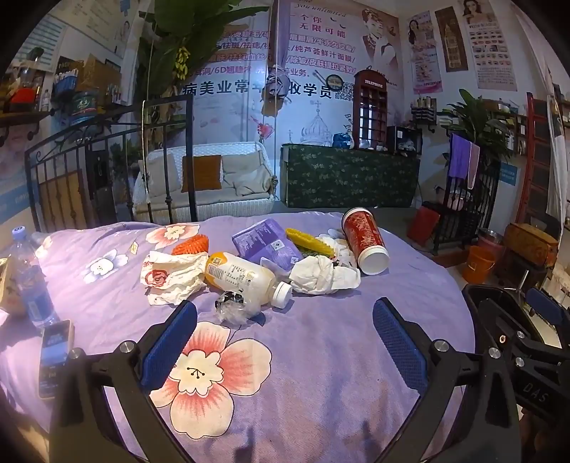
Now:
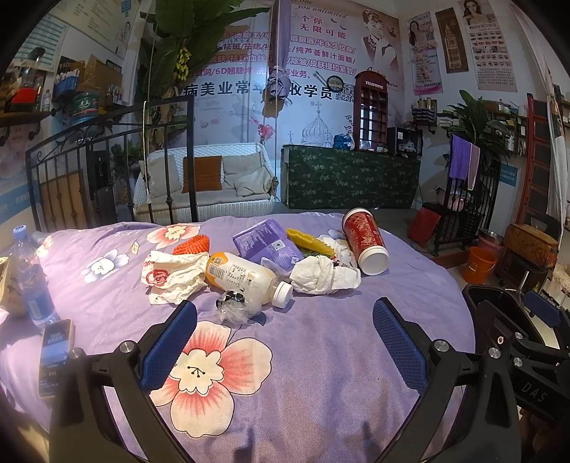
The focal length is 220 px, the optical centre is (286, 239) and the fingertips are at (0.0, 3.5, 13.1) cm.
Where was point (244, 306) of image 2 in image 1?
[243, 306]
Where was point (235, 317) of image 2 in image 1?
[234, 317]
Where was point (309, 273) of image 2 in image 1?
[309, 273]
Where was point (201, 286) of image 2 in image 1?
[200, 286]
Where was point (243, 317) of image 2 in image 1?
[243, 318]
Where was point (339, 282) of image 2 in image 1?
[338, 282]
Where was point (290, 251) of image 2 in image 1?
[290, 251]
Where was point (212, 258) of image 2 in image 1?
[211, 258]
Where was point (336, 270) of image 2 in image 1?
[336, 270]
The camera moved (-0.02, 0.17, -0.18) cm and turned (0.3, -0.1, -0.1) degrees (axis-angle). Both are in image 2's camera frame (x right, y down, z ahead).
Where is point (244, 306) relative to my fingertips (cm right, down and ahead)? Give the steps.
In image 1: (243, 306)
Lens distortion: small
With the camera's turn undone = (243, 306) rotated by (-0.3, 0.1, 0.1) degrees = (243, 307)
Shift in x = 243 - 244 = -1 px, too small to triangulate
Depth by eye ~ 28.1 cm
Right of the camera ~ -5.7 cm
Down from the camera ~ 8.9 cm
From the fingertips = (right, down, depth) - fingertips = (-5.7, 8.9, 28.1) - (0.0, 3.5, 13.1) = (-5.7, 5.4, 15.0) cm
Is that point where the fingertips would close? no
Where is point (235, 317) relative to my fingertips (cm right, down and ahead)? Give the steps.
In image 1: (234, 317)
Lens distortion: small
With the camera's turn undone = (234, 317) rotated by (-0.3, 0.1, 0.1) degrees = (234, 318)
Shift in x = 234 - 235 = -1 px, too small to triangulate
Depth by eye ~ 27.5 cm
Right of the camera ~ -6.8 cm
Down from the camera ~ 10.3 cm
From the fingertips = (right, down, depth) - fingertips = (-6.8, 10.3, 27.5) - (0.0, 3.5, 13.1) = (-6.8, 6.8, 14.4) cm
Is that point where the fingertips would close? no
